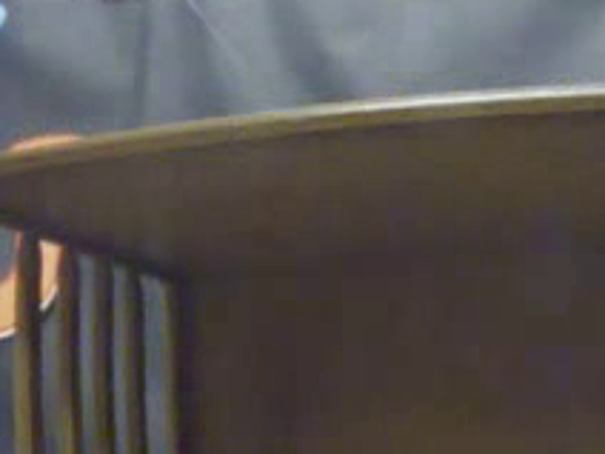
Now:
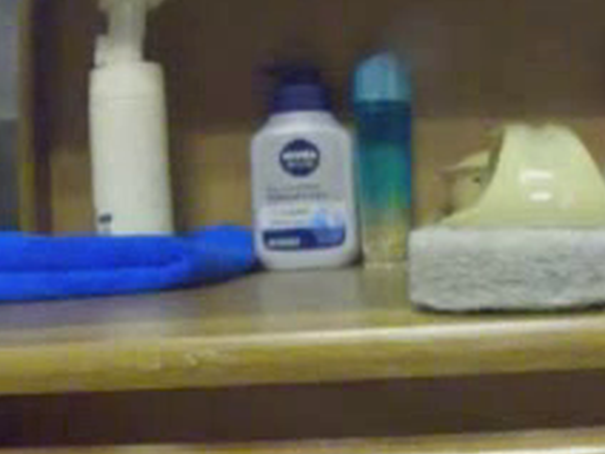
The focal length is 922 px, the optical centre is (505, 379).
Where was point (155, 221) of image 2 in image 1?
out of view
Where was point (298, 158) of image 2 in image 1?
out of view
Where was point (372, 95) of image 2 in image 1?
out of view
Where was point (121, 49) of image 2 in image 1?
out of view
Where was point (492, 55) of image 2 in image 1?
out of view
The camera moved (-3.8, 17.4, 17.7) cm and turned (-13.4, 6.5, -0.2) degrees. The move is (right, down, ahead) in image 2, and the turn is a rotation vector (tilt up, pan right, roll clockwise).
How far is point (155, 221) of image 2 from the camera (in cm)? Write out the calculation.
In image 1: out of view, so can't triangulate
Estimated depth ≈ 47.6 cm
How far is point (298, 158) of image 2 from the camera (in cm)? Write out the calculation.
In image 1: out of view, so can't triangulate
Estimated depth ≈ 51.1 cm
